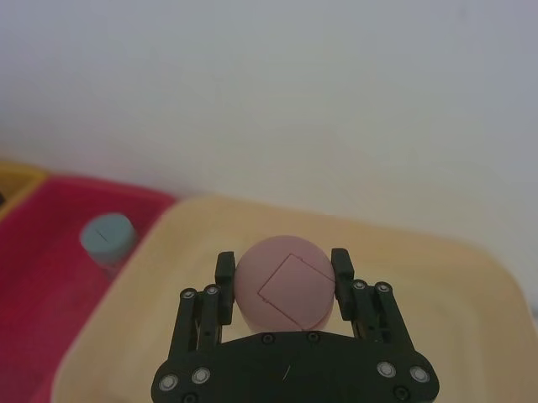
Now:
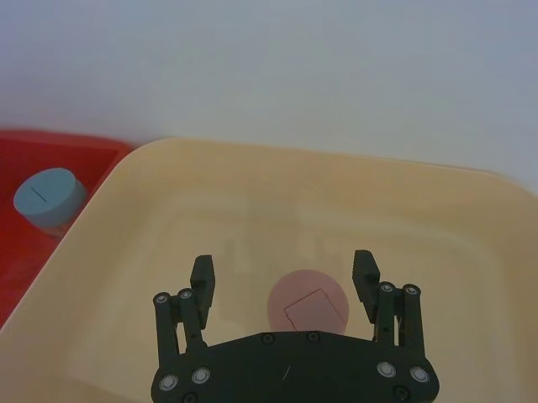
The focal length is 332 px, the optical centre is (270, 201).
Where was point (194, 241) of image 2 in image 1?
hidden
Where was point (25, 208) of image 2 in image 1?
[90, 246]
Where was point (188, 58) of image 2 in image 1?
[236, 138]
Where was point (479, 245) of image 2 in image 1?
[464, 305]
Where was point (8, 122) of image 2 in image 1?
[71, 169]
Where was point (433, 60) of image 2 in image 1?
[425, 160]
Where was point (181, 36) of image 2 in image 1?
[233, 123]
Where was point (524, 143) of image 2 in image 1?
[497, 225]
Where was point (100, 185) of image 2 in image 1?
[150, 230]
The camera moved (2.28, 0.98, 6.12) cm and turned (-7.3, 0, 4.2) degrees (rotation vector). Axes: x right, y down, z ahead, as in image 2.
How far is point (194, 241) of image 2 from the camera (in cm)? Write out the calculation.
In image 1: hidden, so can't triangulate
Estimated depth ≈ 32.4 cm
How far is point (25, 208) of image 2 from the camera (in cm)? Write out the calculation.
In image 1: (90, 246)
Lens distortion: small
With the camera's turn undone = (90, 246) rotated by (7.3, 0, -4.2) degrees = (94, 216)
Disparity in x = 94 - 25 = 69 px
Pixels from centre = 94 - 270 = -176 px
Depth = (focal length * move right - pixels from centre * move ahead) / disparity = (332 * 2.28 - (-176) * 6.12) / 69 = (756.96 - (-1077.12)) / 69 = 1834.08 / 69 = 26.6 cm
